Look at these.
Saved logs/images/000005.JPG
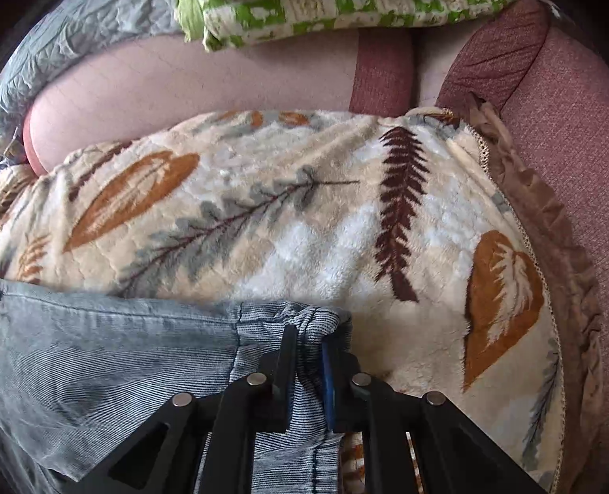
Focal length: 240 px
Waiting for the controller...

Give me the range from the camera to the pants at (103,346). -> ~106 mm.
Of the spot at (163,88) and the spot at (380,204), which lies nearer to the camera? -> The spot at (380,204).
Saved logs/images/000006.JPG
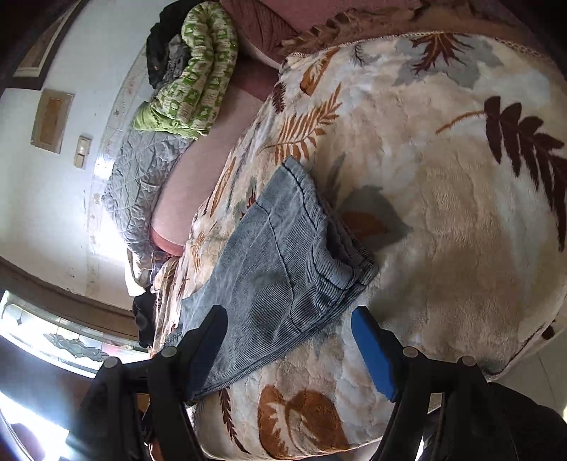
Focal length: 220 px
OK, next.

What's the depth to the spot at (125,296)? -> ~1268 mm.
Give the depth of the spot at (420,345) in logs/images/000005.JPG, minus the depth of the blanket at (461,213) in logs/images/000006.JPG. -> 42 mm.
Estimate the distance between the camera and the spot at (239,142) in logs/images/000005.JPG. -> ~238 mm.
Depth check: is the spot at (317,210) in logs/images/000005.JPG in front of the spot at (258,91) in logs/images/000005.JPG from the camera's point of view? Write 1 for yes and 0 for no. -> 1
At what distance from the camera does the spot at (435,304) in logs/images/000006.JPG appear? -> ~91 mm.
